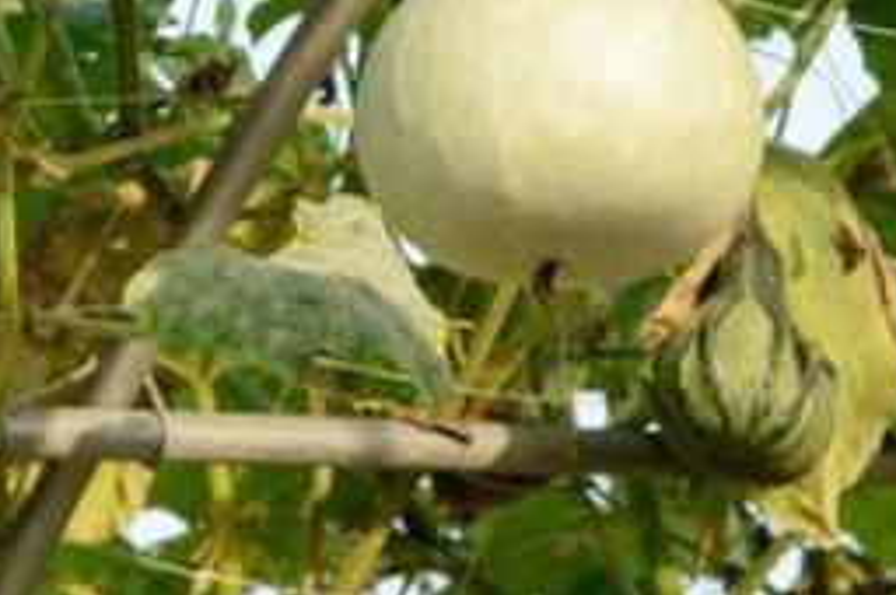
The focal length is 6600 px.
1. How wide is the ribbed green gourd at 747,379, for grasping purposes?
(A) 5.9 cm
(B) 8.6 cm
B
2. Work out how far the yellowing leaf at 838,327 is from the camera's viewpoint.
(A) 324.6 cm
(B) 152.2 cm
A
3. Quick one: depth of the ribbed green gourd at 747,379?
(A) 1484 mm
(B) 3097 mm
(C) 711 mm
B
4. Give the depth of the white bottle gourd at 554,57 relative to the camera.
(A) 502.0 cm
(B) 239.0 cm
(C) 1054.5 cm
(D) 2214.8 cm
B
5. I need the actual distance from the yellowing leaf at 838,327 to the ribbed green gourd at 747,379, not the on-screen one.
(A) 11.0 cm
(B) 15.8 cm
B
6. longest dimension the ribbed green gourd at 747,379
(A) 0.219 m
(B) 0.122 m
B
